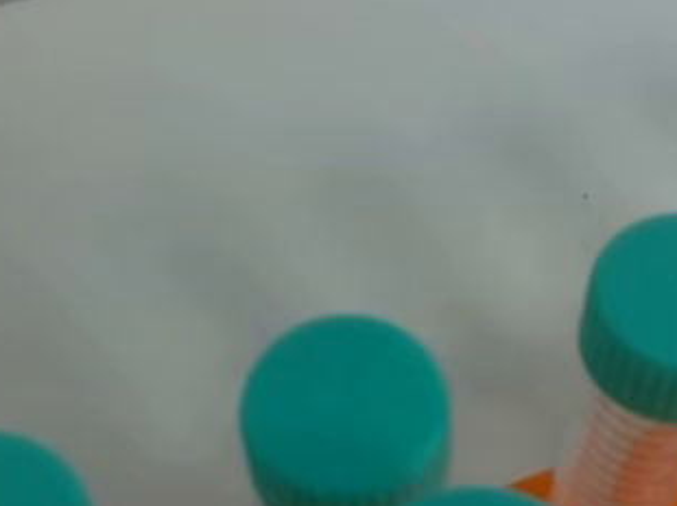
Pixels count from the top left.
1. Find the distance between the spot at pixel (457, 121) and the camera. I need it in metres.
0.317 metres.
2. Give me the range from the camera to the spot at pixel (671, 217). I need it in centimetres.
13.9 centimetres.
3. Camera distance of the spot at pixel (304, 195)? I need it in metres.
0.307 metres.
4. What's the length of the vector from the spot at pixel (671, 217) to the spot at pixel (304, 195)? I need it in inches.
6.8 inches.
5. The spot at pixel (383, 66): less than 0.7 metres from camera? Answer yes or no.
Yes.
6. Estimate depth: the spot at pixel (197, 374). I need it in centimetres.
28.1 centimetres.
